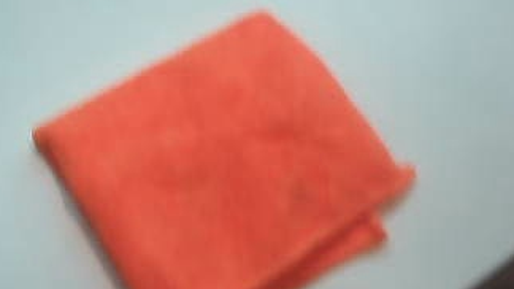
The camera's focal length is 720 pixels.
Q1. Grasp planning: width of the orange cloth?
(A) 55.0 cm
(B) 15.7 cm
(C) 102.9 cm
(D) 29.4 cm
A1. B

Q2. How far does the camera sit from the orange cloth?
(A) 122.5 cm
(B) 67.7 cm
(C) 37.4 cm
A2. C

